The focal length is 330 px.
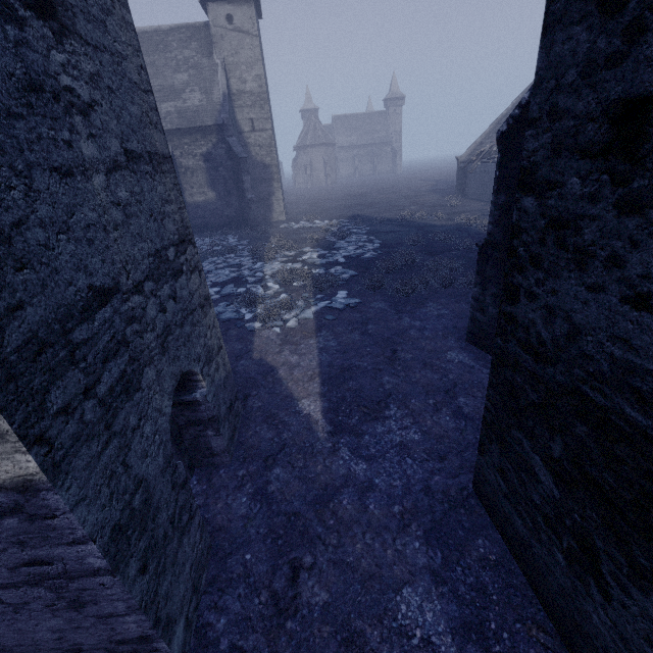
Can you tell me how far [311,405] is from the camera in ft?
19.5

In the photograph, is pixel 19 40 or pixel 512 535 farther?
pixel 512 535

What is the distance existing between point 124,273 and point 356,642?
386cm

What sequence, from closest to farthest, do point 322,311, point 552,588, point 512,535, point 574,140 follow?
point 574,140 → point 552,588 → point 512,535 → point 322,311

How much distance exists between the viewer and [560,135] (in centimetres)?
214

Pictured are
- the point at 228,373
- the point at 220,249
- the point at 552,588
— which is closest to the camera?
the point at 552,588

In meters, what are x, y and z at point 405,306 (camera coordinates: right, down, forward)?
(2.28, -0.57, 9.42)

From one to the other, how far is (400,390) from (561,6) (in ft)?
16.9

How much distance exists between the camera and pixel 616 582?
2156mm

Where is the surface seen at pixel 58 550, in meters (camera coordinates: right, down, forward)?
(-1.67, 1.39, 2.03)

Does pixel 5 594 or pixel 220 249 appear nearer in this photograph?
pixel 5 594

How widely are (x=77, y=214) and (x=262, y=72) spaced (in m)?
26.8

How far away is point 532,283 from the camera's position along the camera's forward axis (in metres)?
2.59

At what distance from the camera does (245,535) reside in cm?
395

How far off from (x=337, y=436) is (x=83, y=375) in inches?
151

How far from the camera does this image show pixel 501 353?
3148 millimetres

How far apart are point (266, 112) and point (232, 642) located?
1107 inches

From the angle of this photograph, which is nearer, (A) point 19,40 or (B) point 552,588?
(A) point 19,40

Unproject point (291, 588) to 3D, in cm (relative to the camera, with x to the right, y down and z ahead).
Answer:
(-37, 273, 340)

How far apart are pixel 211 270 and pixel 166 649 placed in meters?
13.7

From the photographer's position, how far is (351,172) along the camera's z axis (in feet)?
250

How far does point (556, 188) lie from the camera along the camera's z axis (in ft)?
7.30

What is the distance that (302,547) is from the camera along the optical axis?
3756mm
